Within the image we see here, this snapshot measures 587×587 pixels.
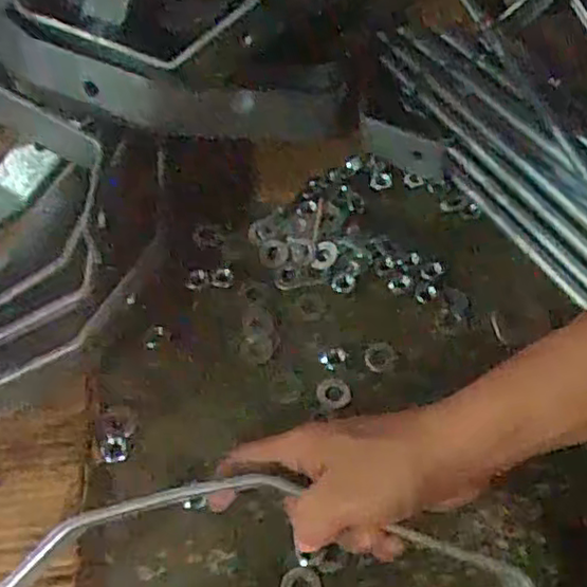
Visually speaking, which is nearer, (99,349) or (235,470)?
(235,470)

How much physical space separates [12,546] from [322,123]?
1.379ft

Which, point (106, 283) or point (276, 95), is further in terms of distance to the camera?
point (276, 95)

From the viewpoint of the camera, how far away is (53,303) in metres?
0.516

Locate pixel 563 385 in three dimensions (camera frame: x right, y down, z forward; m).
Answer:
(0.137, 0.047, 0.359)

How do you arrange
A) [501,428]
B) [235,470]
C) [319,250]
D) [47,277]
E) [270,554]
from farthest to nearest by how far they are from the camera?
[319,250], [47,277], [270,554], [235,470], [501,428]

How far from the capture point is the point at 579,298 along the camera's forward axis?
57.4 cm

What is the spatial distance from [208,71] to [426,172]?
0.702ft

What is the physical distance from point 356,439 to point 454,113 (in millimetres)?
379

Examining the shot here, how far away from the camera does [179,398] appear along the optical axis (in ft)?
1.736

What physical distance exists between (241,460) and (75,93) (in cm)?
33.7

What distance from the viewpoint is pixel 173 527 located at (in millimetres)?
474

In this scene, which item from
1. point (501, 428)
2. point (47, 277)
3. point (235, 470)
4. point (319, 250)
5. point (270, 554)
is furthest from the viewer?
point (319, 250)

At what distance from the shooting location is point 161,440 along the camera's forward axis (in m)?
0.516

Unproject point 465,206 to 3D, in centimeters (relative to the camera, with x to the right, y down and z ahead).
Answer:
(15.2, -7.7, 62.7)

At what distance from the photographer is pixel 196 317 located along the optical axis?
55.8 cm

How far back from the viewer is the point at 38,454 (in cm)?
49.5

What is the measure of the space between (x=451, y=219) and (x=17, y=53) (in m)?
0.385

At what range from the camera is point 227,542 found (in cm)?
47.3

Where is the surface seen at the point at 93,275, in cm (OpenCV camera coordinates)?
(-14.6, -1.3, 52.8)

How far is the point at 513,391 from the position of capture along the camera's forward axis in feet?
1.205

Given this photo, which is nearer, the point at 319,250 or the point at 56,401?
the point at 56,401

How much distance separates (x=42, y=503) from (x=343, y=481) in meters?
0.219
